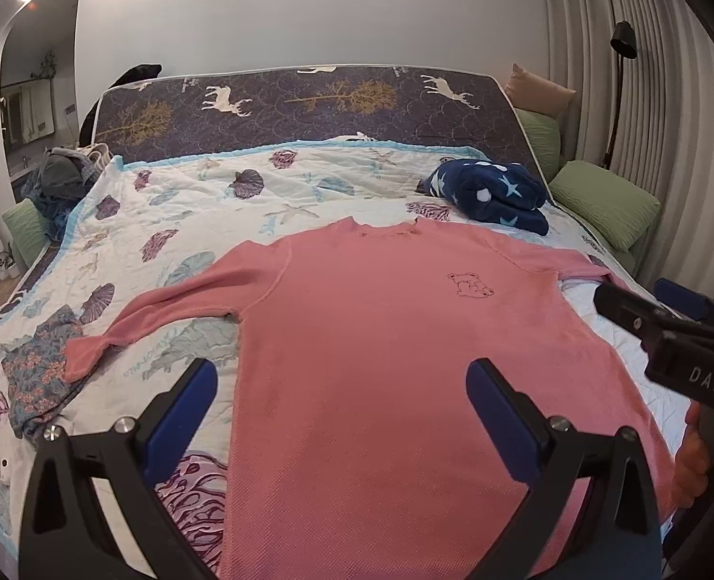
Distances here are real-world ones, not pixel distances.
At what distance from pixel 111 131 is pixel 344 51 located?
3.683 feet

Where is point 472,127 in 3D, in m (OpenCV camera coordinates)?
(0.482, -0.657, 1.023)

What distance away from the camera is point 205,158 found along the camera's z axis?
852 millimetres

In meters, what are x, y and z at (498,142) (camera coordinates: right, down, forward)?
(0.592, -0.599, 1.021)

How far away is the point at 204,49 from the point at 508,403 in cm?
160.6

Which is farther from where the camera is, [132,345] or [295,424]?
[132,345]

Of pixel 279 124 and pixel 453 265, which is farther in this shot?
pixel 279 124

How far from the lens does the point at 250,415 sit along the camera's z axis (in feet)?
0.650

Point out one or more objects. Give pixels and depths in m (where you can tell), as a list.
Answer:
- pink shirt (392, 359): 0.245 m
- flowered cloth (35, 364)

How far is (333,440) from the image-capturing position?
0.185 metres

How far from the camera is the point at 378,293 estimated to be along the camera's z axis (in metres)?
0.318

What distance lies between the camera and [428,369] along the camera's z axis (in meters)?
0.235

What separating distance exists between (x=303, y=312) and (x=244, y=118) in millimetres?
1021

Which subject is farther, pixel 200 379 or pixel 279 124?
pixel 279 124

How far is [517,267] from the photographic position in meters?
0.367

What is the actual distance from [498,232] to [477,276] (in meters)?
0.178

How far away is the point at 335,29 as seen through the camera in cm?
97.5

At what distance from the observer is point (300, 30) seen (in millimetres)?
953
